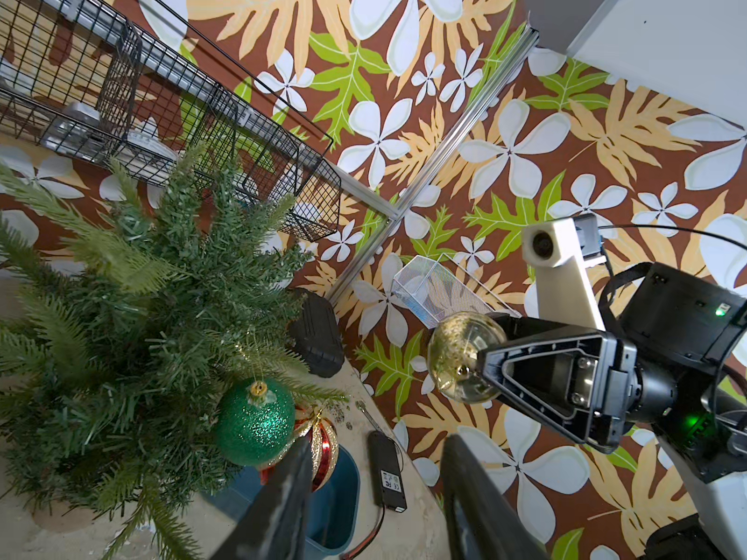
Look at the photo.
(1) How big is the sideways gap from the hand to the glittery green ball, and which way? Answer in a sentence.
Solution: To line the gripper up with the glittery green ball, it needs to move 8.5 centimeters to the left.
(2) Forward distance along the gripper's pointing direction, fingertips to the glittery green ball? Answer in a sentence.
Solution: The along-axis distance from the fingertips to the glittery green ball works out to 8.5 centimeters.
